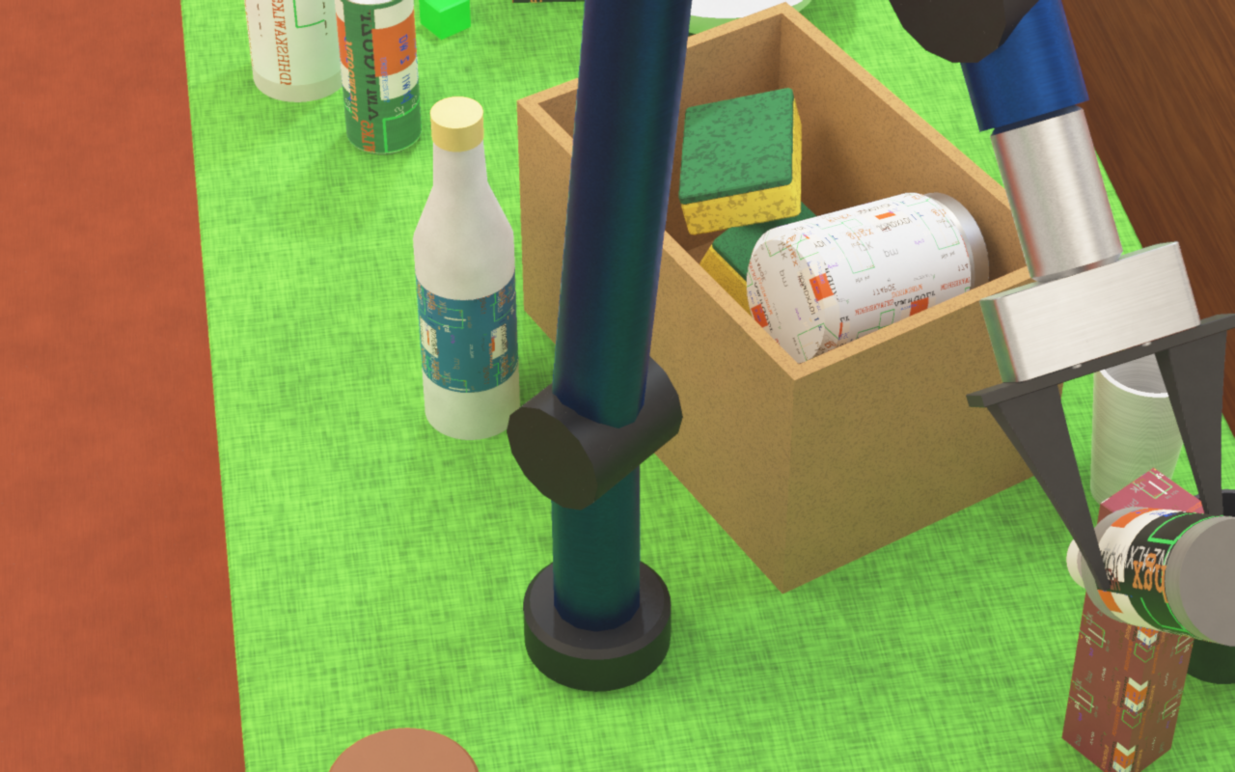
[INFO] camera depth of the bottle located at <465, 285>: 1.61 m
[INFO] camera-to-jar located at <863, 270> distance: 1.55 m
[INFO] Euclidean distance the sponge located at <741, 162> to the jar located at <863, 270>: 0.14 m
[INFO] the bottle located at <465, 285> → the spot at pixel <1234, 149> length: 0.83 m
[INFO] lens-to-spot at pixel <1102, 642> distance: 1.44 m
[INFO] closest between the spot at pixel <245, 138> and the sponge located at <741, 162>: The sponge located at <741, 162>
